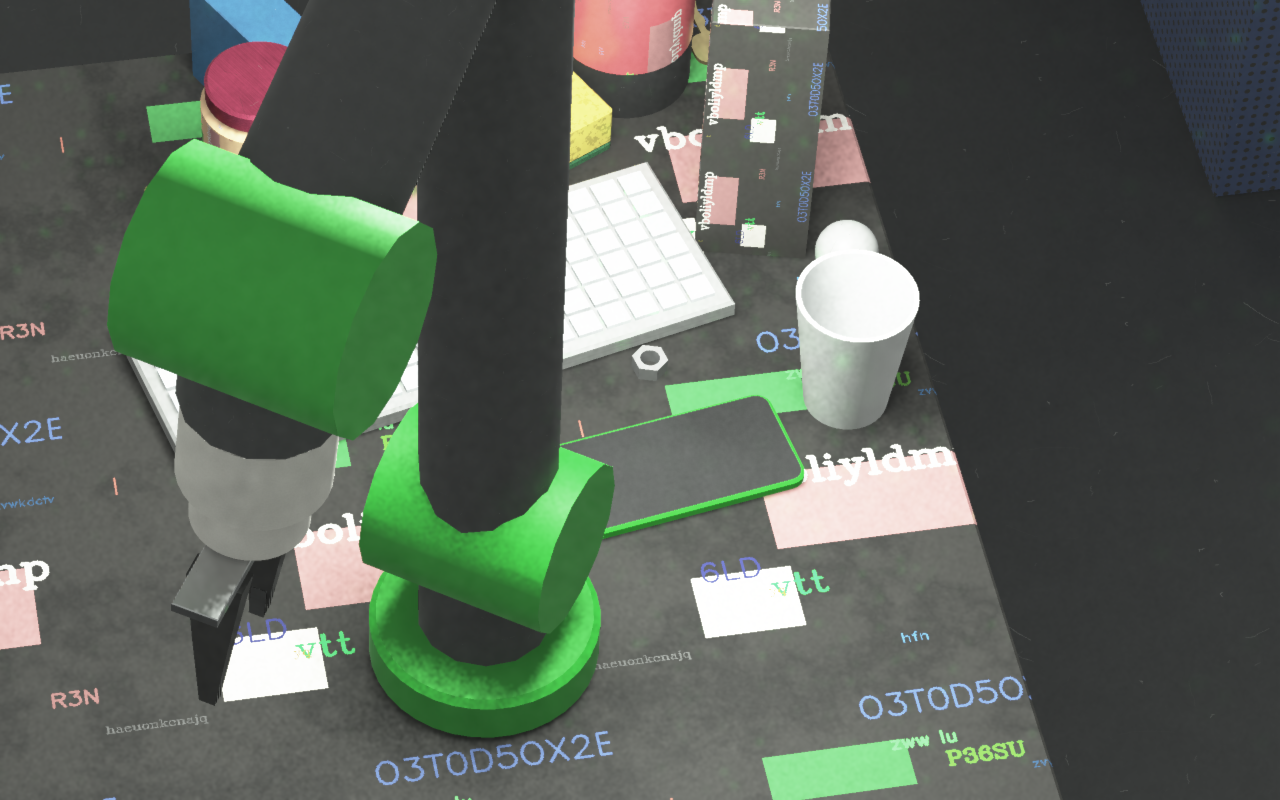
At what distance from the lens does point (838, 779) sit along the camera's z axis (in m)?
2.542

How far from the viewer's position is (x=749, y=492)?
2.665 meters

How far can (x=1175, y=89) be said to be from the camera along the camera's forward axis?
4182 mm

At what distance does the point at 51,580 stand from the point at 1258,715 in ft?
4.653

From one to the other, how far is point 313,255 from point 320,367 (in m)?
0.048

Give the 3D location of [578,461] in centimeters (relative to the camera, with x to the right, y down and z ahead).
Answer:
(-3.4, 3.4, 246.9)

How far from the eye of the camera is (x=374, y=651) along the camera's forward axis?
2.556 m

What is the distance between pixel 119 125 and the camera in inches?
112.09

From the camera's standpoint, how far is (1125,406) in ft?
12.920

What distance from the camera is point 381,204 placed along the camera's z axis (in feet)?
6.420

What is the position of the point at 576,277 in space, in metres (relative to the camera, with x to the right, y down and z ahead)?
(-0.039, -0.076, 2.762)

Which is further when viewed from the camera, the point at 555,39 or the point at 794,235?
the point at 794,235

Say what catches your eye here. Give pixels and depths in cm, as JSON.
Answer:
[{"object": "nut", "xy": [652, 356], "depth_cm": 273.5}, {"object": "phone", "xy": [694, 462], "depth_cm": 267.8}]

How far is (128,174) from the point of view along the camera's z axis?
2820mm

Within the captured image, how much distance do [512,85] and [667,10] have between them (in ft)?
2.123

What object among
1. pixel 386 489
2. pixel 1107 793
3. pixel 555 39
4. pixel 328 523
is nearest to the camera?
pixel 555 39

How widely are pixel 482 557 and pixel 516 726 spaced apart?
139 mm

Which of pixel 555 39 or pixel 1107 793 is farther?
pixel 1107 793
